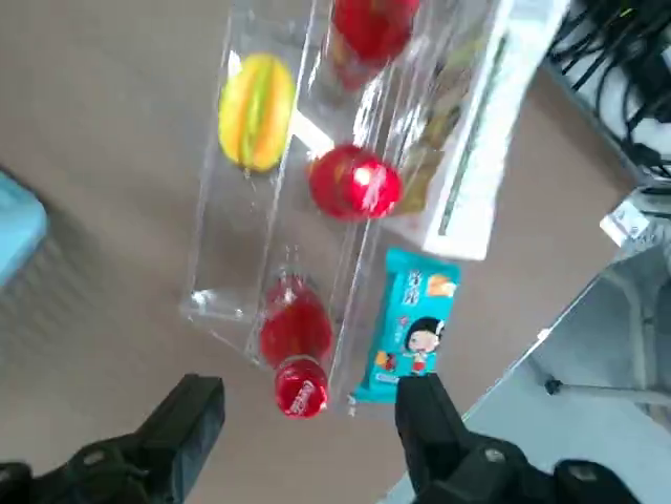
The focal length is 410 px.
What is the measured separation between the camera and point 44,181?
40.6 centimetres

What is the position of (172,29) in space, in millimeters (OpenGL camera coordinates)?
(-163, 222, -395)

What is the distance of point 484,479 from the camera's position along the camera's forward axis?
3.32 inches

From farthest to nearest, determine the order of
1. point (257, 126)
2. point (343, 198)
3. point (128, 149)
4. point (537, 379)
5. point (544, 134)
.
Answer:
1. point (537, 379)
2. point (544, 134)
3. point (128, 149)
4. point (257, 126)
5. point (343, 198)

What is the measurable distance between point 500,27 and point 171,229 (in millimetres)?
359

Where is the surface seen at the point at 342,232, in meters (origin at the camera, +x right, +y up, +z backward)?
(0.004, 0.027, -0.459)

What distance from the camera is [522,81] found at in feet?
0.654

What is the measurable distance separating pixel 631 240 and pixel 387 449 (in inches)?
15.91

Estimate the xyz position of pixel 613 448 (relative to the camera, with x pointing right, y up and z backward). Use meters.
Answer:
(1.036, -0.725, -1.514)

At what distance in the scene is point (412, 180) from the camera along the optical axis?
25.5 centimetres

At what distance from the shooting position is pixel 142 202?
1.387 ft

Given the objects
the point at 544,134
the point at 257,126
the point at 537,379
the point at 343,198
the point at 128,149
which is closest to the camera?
the point at 343,198

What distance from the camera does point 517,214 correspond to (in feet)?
1.572

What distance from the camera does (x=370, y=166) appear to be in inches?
7.47

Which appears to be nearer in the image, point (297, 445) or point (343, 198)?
point (343, 198)

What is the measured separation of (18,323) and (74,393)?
0.097 metres

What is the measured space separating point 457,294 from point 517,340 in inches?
4.19

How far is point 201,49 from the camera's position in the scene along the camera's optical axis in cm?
40.2

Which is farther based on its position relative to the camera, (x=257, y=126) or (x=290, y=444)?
(x=290, y=444)

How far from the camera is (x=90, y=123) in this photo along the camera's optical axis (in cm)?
40.1

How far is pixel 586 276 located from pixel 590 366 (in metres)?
1.131

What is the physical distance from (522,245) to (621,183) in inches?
5.45

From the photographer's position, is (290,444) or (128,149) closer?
(128,149)
